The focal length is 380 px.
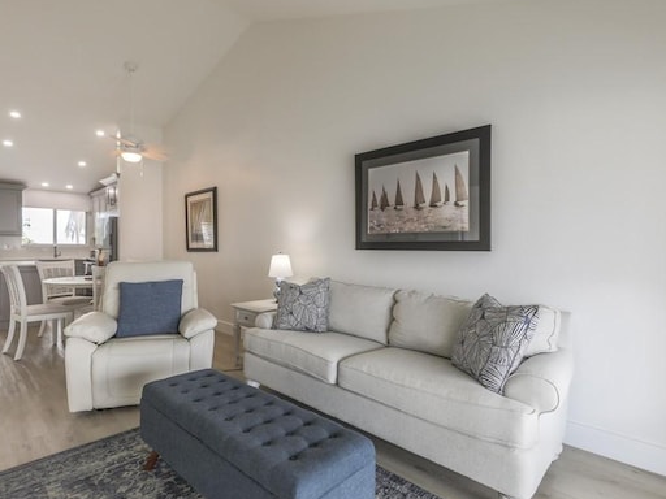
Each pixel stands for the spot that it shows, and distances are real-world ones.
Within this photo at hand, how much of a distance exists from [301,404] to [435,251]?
5.12 ft

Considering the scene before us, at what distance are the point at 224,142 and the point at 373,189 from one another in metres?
2.62

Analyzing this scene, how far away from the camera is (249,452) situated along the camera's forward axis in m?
1.40

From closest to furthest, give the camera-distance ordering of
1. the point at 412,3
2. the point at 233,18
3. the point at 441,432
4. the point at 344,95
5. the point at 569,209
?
the point at 441,432
the point at 569,209
the point at 412,3
the point at 344,95
the point at 233,18

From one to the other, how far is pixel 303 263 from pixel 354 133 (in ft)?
4.53

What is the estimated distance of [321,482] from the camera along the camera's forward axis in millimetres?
1300

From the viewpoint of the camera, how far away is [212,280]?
17.2 ft

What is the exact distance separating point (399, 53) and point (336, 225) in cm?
155

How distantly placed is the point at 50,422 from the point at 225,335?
241 centimetres

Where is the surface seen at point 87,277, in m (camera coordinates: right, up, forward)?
(-3.07, -0.35, 4.66)

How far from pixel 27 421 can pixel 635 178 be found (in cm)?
404

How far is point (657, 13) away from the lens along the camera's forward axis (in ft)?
6.80

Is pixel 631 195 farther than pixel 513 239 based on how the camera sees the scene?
No

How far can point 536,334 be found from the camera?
2081 mm

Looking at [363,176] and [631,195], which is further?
[363,176]

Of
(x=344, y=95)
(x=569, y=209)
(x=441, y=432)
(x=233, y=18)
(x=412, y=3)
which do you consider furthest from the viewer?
(x=233, y=18)

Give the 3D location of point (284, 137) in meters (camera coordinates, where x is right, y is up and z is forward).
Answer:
(-0.54, 1.23, 4.13)

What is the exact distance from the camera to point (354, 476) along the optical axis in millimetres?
1423

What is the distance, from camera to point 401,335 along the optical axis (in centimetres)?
262

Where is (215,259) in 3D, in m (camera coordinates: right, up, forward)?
(-1.63, -0.13, 5.20)

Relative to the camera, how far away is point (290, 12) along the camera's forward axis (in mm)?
3792

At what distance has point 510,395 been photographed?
1.76 m
